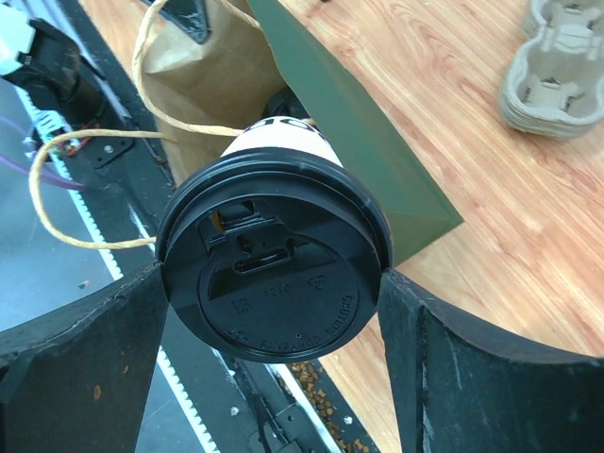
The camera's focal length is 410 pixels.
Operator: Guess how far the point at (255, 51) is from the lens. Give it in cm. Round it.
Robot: 35 cm
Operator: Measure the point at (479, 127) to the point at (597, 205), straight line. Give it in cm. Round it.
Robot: 16 cm
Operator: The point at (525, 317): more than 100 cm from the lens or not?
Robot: no
